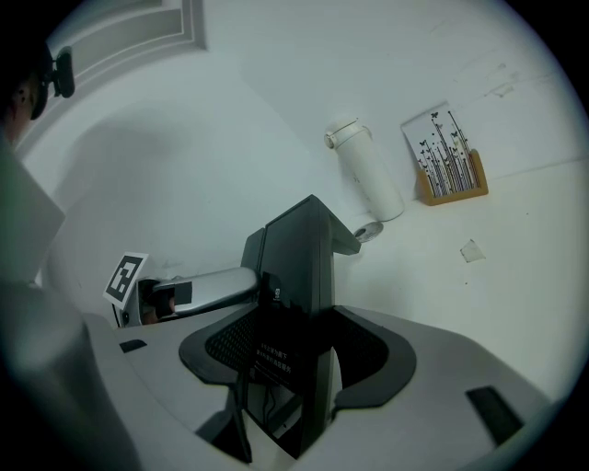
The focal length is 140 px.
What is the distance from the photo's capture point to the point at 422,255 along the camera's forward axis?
13.7 cm

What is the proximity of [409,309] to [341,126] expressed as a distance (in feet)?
0.87

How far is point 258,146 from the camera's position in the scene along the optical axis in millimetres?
271

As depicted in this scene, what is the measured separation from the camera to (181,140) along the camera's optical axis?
194mm

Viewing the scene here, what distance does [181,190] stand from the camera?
7.59 inches

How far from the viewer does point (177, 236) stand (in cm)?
18.4

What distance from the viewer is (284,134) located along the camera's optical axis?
30.7 centimetres

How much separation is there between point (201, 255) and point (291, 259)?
0.584ft

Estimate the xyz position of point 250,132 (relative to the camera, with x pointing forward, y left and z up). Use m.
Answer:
(0.266, 0.102, 0.236)

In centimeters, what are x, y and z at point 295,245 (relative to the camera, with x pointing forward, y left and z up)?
(10.7, 0.0, -0.8)

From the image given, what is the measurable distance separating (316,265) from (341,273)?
5.54 inches

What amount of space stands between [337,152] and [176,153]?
0.30m

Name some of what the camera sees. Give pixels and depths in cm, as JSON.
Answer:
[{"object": "telephone", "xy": [299, 267], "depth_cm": 10.0}]

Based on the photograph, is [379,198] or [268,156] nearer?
[379,198]

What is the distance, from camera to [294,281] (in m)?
0.10

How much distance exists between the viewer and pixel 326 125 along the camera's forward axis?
250 mm

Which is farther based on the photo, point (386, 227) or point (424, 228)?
point (386, 227)

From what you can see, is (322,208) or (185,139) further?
(185,139)
